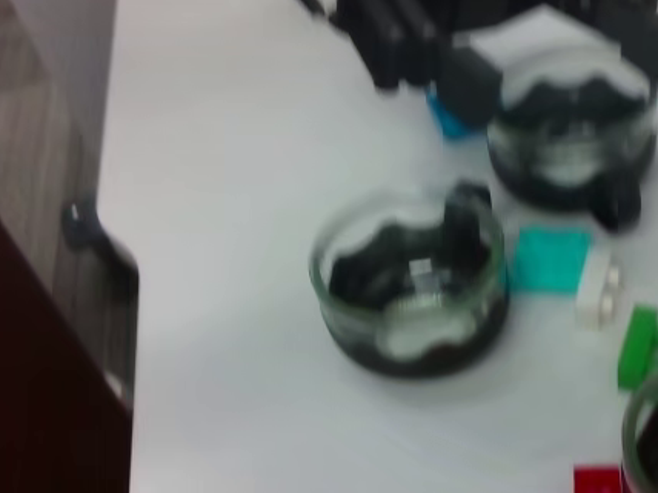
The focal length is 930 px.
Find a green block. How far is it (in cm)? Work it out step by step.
Position in the image: (644, 341)
Endpoints: (630, 390), (655, 309)
Size in pixels = √((655 − 630)² + (390 − 309)²) = 85 px
True size ≈ 3.4 cm
Distance from the camera = focal length × true size / size in pixels = 930 × 3.4 / 85 = 37.2 cm
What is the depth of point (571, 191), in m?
0.41
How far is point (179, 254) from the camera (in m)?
0.45
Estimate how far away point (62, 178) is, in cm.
176.3
